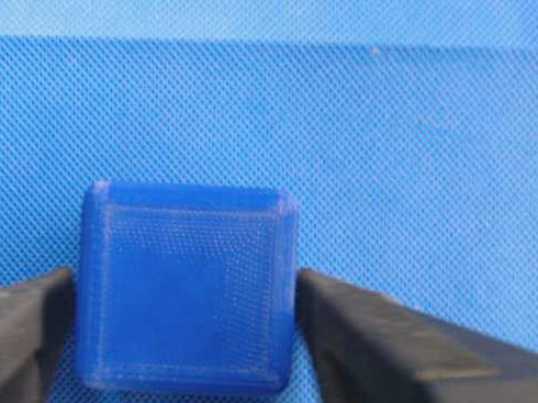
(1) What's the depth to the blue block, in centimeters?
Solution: 13.7
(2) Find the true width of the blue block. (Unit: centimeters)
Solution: 4.3
